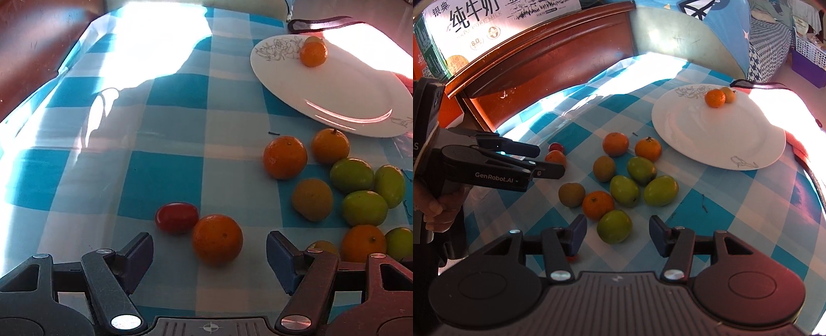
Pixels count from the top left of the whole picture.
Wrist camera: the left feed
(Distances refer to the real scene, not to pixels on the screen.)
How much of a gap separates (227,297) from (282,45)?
0.299 m

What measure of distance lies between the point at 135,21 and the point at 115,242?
34.0cm

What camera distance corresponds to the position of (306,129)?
0.818ft

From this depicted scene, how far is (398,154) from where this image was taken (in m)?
0.238

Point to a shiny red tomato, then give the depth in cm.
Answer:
[176,217], 17.6 cm

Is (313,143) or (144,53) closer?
(313,143)

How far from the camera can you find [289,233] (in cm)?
18.6

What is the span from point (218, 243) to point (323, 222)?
8.3 cm

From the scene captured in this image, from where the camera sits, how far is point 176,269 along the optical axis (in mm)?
168

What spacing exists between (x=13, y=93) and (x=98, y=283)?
23.9cm

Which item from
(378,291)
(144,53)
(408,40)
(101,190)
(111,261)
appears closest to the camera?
(378,291)

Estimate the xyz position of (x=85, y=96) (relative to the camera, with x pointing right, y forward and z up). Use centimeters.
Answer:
(-12.2, 26.9, 7.2)

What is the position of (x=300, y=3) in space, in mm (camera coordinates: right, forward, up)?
(537, 1423, 954)

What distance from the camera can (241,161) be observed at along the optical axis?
222mm

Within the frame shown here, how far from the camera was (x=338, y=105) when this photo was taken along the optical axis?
10.62 inches

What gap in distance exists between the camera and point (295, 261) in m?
0.103

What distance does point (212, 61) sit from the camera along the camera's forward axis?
31.5 centimetres

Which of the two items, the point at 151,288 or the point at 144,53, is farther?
the point at 144,53

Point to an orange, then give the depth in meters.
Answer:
[217, 239], 0.159 meters
